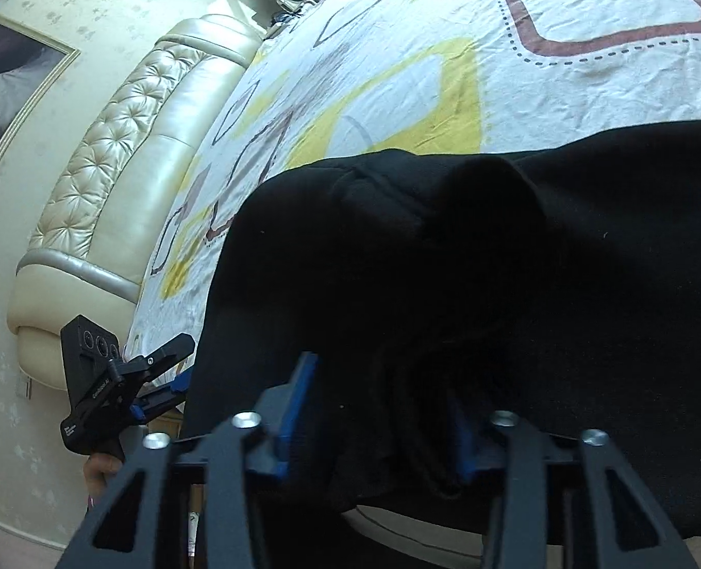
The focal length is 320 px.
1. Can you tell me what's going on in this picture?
A black piece of fabric, apparently clothing, is spread on a bed with a patterned sheet, with gripper jaws in the foreground and a second hand-held gripper at the left.
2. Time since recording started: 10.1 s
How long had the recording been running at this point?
It had been running for 10.1 s.
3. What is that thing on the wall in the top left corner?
It is a framed picture.
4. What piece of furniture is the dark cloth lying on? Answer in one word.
Bed
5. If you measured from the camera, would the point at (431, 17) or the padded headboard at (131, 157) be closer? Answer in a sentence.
The nearer to the camera, of the point at (431, 17) and the padded headboard at (131, 157), is the point at (431, 17).
